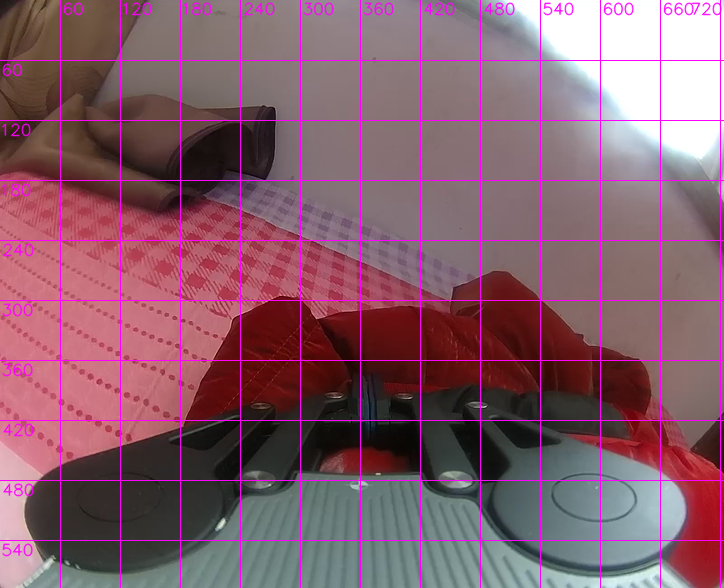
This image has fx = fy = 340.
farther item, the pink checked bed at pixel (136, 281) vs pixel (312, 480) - The pink checked bed at pixel (136, 281).
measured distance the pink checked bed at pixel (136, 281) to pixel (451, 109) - 40.4 cm.
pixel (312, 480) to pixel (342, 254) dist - 30.2 cm.
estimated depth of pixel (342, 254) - 35.1 cm.
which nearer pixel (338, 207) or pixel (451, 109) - Pixel (451, 109).
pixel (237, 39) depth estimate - 35.3 cm.
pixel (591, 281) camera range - 45.9 cm.
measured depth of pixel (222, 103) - 40.1 cm.
